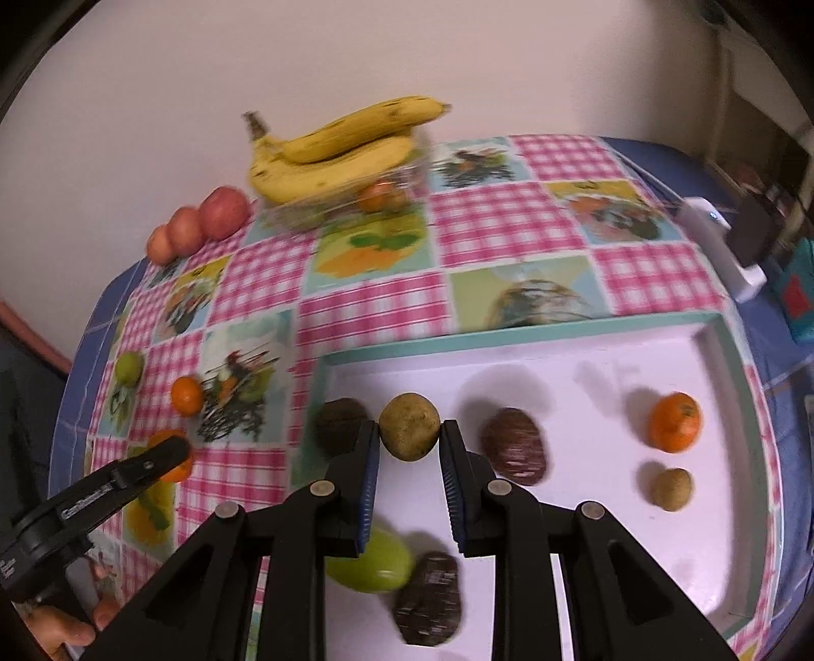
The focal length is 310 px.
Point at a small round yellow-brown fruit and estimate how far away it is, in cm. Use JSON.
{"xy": [408, 421], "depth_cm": 11.3}
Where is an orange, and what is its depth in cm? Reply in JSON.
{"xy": [187, 393], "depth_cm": 22.3}
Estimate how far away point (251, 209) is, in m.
0.41
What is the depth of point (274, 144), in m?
0.26
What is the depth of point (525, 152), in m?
0.31
